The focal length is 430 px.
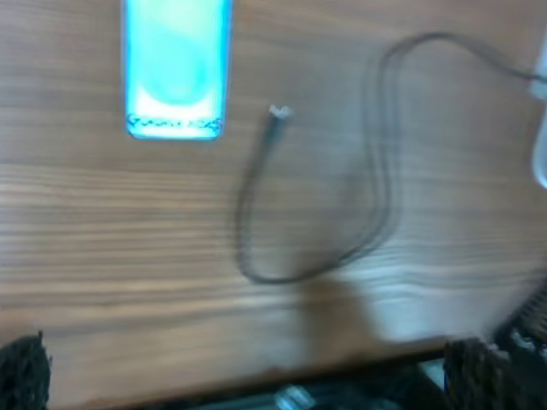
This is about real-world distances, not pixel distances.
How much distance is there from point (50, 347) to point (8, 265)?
3.23 inches

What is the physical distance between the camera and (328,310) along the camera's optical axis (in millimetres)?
455

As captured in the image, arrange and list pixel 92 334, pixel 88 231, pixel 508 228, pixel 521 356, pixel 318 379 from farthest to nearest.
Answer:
pixel 508 228, pixel 318 379, pixel 92 334, pixel 88 231, pixel 521 356

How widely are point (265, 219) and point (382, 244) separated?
14.1cm

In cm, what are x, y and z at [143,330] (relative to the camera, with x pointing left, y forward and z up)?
(11.8, 37.8, -11.3)

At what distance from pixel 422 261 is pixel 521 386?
0.43 meters

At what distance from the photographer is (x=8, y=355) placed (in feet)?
0.26

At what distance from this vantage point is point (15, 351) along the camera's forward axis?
81mm

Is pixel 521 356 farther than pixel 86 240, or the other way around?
pixel 86 240

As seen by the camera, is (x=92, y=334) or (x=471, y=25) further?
(x=471, y=25)

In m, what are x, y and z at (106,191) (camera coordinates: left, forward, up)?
(0.131, 0.329, 0.010)

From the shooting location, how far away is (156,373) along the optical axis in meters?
0.40

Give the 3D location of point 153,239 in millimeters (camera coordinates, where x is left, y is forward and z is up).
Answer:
(102, 356, -29)

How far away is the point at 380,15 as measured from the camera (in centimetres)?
37.5

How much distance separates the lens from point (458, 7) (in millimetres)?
403

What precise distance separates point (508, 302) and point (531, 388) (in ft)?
1.88

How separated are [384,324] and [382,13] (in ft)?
1.08

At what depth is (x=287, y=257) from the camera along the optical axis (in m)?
0.41

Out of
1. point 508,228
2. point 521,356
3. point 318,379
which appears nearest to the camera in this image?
point 521,356

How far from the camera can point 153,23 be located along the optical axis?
11.84 inches

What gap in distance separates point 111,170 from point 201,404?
0.826 ft

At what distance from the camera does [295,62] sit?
0.36 metres

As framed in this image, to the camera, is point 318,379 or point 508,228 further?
point 508,228
